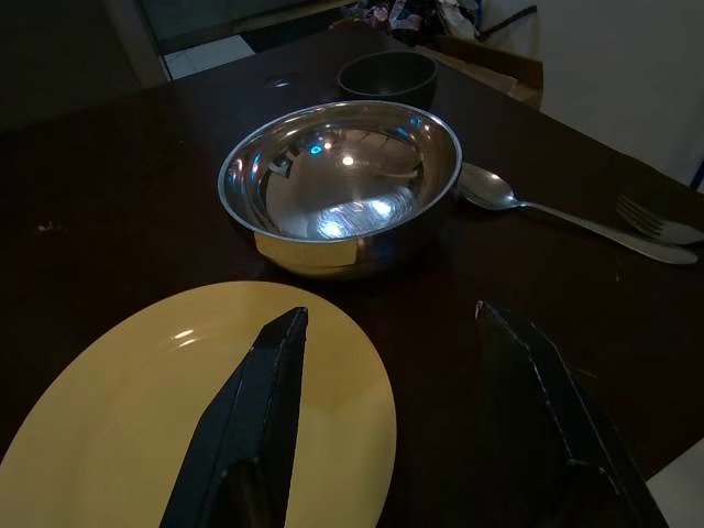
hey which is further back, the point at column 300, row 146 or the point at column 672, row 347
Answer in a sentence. I think the point at column 300, row 146.
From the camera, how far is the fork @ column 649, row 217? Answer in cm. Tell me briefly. Maybe 32.6 cm.
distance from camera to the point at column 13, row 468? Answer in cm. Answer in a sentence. It's 23.0 cm away.
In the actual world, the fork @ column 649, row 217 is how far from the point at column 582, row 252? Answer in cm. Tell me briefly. ~6.4 cm
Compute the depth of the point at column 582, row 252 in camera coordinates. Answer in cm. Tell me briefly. Around 31.3 cm.
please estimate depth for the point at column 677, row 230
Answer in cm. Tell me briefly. 31.6 cm, roughly.
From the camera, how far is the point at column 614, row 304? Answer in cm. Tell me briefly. Estimated at 28.0 cm.
